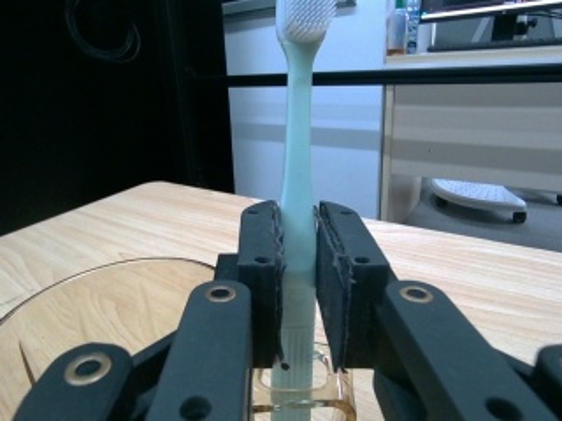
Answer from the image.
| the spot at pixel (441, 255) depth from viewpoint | 33.9cm |
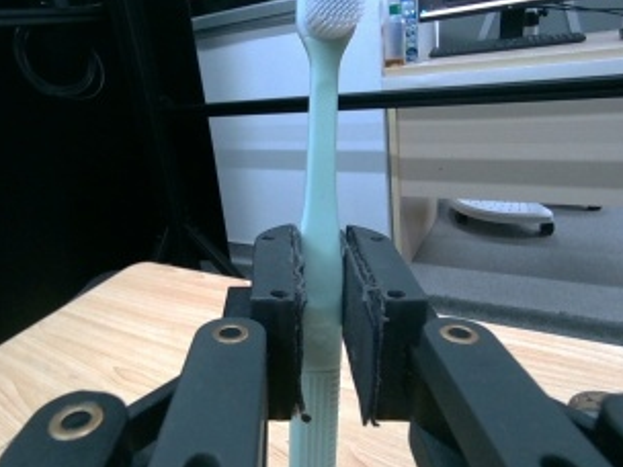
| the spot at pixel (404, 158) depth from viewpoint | 147.0cm |
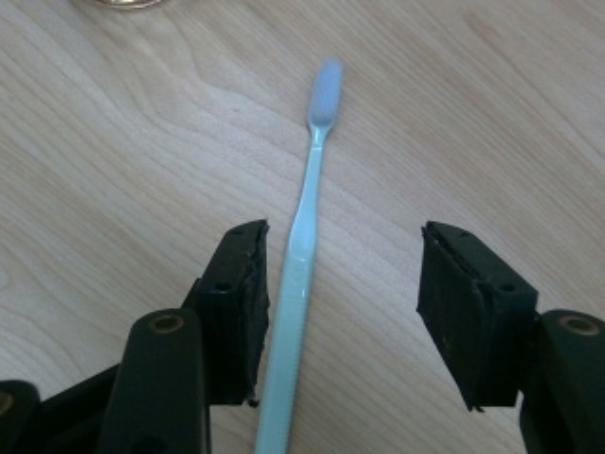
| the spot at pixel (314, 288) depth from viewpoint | 17.7cm |
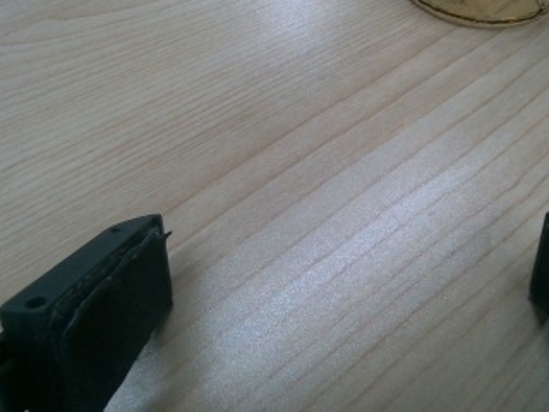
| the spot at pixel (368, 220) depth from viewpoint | 11.5cm |
